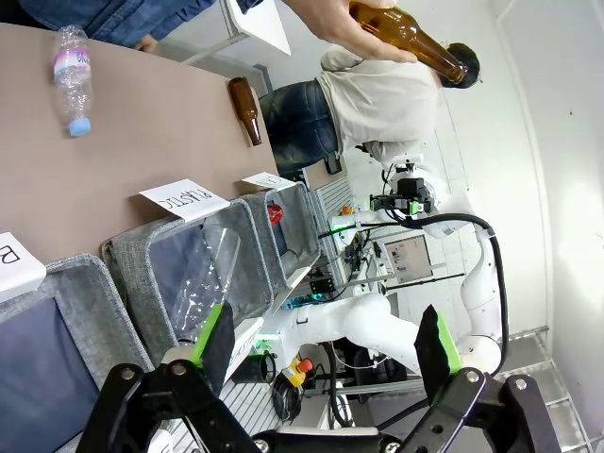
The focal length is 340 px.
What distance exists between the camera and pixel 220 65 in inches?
116.50

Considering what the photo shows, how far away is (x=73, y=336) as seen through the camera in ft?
1.121

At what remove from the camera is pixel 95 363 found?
1.157ft

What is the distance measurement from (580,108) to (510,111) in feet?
3.430

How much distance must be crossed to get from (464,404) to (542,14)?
2.891 metres

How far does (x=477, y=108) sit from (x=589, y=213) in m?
1.455

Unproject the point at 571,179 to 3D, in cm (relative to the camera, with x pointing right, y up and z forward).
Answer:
(218.2, 41.9, 214.5)

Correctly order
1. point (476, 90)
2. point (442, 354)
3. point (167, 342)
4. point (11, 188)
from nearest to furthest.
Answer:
point (442, 354)
point (11, 188)
point (167, 342)
point (476, 90)

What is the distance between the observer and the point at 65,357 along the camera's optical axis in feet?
1.073

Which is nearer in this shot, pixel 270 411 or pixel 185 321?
pixel 185 321

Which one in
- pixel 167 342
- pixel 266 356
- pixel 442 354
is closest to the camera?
pixel 442 354

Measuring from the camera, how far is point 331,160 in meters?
2.280

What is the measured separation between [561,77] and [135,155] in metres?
2.752

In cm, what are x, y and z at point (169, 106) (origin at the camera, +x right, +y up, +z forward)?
(-26.7, 25.2, 62.3)

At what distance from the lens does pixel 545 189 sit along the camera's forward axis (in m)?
2.708

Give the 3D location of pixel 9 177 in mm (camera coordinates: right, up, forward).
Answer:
(-351, 64, 300)

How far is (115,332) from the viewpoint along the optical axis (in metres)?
0.349

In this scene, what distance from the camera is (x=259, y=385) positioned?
3.113 feet

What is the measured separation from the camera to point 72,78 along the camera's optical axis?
1.190 feet

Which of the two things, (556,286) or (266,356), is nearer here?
(266,356)

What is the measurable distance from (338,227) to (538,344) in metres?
3.083

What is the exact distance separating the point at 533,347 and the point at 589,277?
147.4 centimetres

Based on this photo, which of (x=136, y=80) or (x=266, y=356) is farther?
(x=266, y=356)
